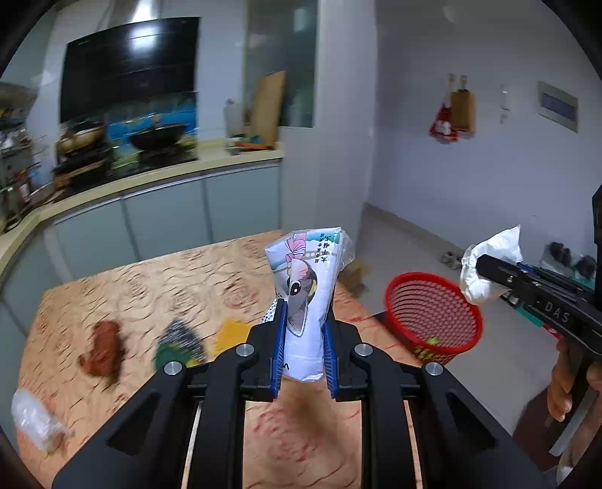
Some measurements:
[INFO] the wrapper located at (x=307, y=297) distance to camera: 0.107 metres
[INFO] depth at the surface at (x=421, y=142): 1.720 metres
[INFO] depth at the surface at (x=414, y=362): 0.260 metres
